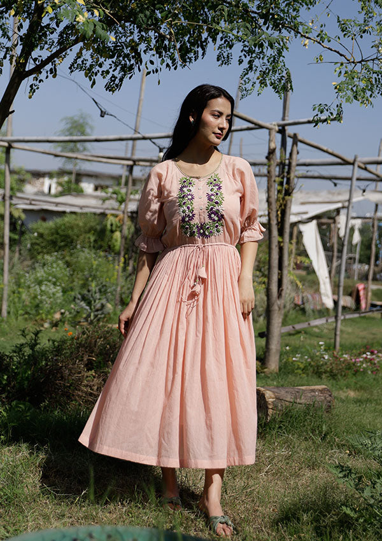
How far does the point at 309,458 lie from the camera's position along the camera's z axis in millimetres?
3080

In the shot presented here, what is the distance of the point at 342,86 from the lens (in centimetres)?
299

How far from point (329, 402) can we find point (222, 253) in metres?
1.84

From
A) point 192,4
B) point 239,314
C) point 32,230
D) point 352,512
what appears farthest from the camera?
point 32,230

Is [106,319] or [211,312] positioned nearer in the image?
[211,312]

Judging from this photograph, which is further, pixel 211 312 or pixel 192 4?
pixel 192 4

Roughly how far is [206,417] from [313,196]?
36.1 feet

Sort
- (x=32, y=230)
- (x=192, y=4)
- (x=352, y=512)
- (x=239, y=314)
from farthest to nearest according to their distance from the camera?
(x=32, y=230) > (x=192, y=4) > (x=239, y=314) > (x=352, y=512)

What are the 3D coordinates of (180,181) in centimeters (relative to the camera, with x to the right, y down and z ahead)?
(-5, -42, 256)

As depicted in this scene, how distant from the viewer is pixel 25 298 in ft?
27.7

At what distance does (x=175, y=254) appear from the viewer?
2.60 m

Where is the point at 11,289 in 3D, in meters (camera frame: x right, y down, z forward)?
(-2.86, 0.31, 8.70)

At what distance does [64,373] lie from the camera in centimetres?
384

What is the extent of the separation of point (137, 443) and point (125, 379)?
27 cm

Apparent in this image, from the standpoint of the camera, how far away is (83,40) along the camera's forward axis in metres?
2.87

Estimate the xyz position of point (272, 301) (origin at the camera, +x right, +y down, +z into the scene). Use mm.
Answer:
(842, 320, 5680)

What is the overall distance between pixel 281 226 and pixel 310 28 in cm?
274

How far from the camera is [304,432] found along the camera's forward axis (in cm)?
345

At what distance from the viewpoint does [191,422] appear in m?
2.28

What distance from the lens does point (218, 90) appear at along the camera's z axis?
2.52 metres

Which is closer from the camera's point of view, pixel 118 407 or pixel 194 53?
pixel 118 407

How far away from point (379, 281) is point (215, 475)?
29.2 metres

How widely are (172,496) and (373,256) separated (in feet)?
35.7
